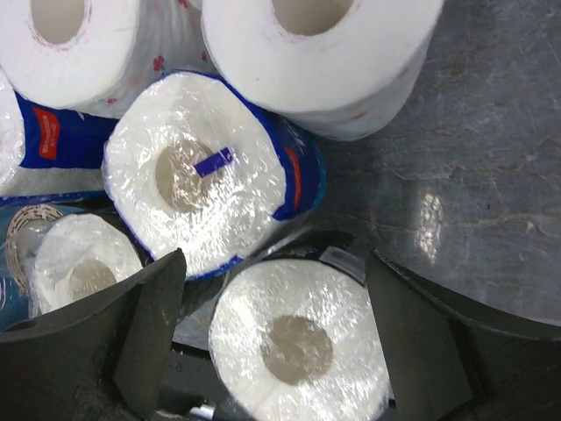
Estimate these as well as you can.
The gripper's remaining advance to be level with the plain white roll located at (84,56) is 10.3 centimeters.
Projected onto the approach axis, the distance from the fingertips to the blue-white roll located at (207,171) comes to 4.2 centimeters.
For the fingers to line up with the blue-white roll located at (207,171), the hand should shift 3.3 centimeters to the left.
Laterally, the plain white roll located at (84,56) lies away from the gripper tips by 10.3 centimeters to the left.
